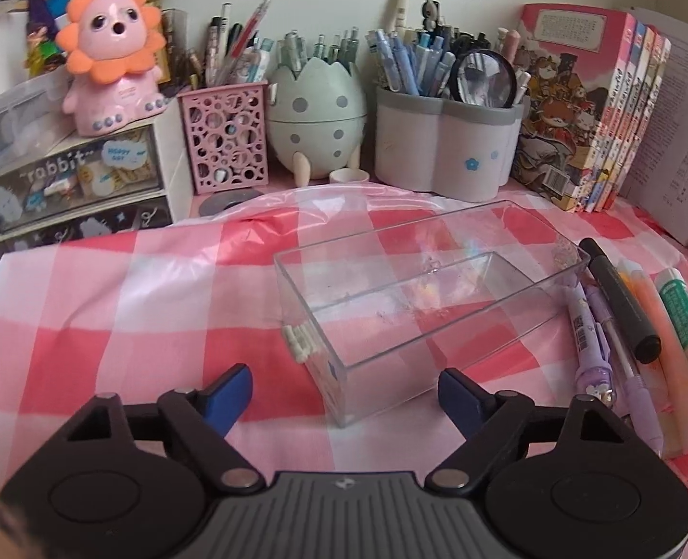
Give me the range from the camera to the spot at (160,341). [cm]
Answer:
17 cm.
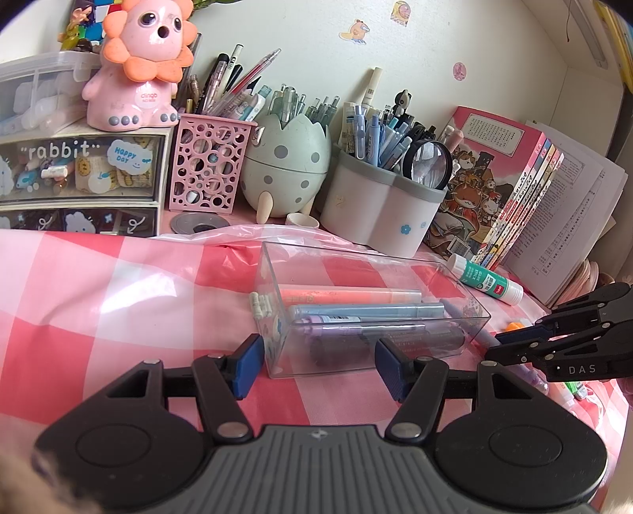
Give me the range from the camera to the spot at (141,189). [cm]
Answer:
16 cm.
